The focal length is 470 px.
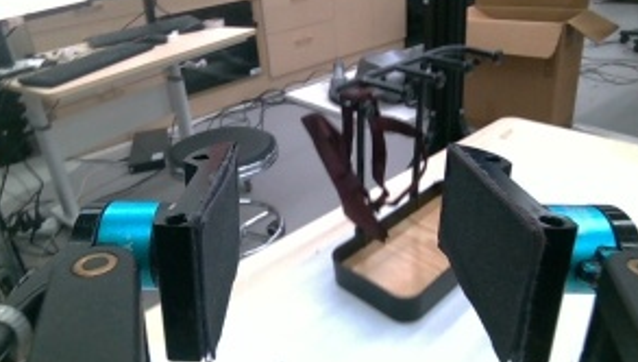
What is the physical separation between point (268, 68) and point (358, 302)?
2.73 m

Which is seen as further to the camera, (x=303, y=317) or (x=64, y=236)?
(x=64, y=236)

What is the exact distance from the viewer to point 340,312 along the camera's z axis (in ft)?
1.41

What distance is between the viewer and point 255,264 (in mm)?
508

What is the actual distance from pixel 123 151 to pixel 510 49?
6.268ft

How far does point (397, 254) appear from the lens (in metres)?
0.48

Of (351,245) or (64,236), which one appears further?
(64,236)

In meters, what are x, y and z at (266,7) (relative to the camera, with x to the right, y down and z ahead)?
(-0.325, -1.076, 2.862)

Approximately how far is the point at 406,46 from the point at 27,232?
3055 mm

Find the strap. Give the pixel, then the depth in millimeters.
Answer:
[347,169], 362 millimeters

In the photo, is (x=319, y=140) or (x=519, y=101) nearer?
(x=319, y=140)

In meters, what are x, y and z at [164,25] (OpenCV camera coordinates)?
(-0.617, -0.622, 1.819)

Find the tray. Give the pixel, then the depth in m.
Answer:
(395, 275), 0.452 m

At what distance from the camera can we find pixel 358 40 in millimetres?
3434

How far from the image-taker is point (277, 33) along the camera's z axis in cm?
297.5

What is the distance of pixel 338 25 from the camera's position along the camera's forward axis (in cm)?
327.1

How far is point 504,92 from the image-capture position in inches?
84.80

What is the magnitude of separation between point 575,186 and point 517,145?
128 mm

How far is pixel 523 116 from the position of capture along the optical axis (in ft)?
7.02
